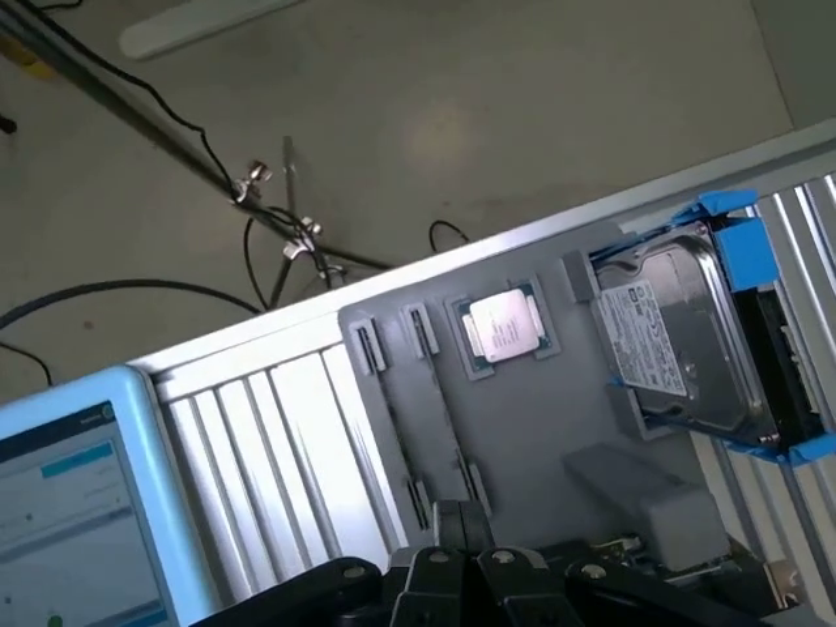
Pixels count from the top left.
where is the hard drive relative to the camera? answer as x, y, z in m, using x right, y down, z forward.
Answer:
(0.125, 0.010, 0.248)
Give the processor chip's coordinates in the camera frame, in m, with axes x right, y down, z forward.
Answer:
(0.057, 0.004, 0.337)
